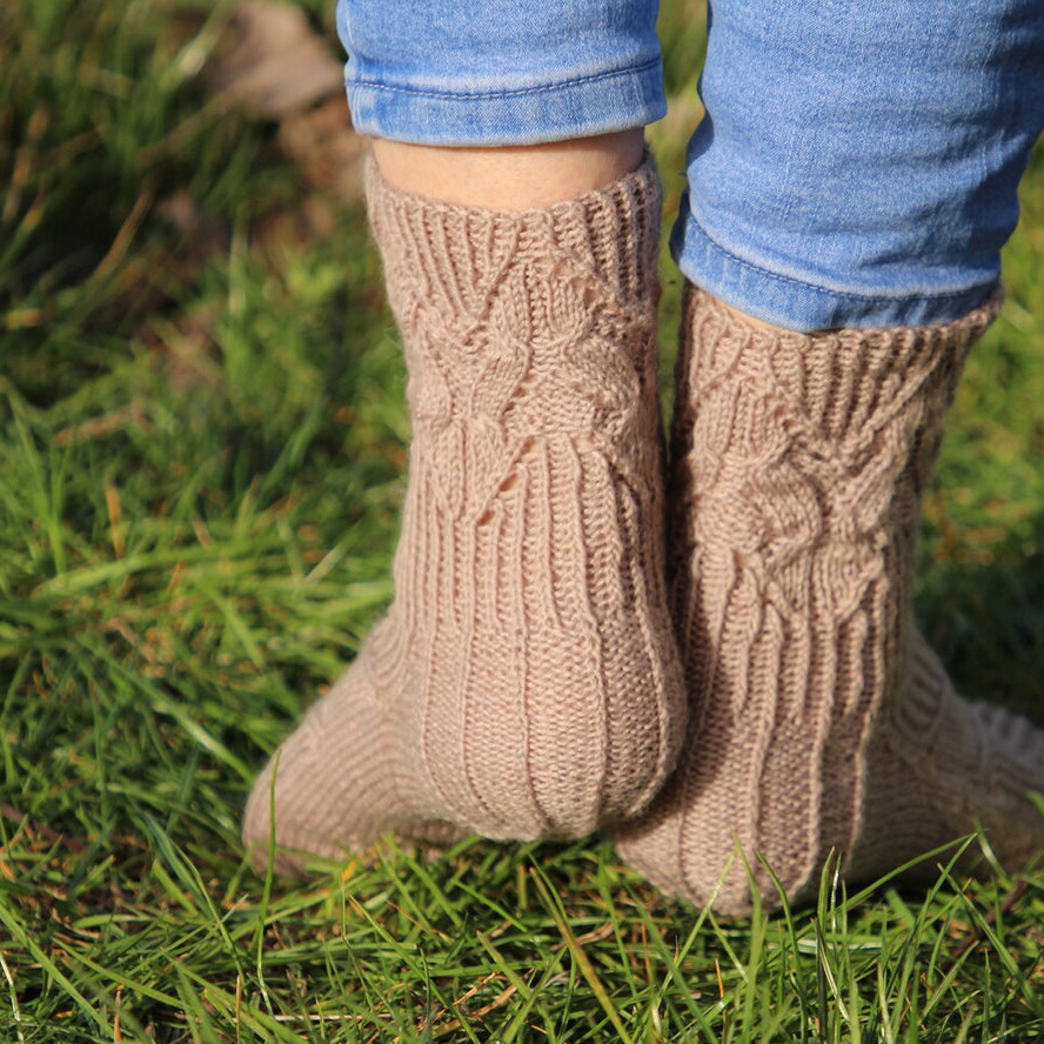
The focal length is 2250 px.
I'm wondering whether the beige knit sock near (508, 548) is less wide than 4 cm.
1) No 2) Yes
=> 1)
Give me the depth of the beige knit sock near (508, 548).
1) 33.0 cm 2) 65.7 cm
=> 2)
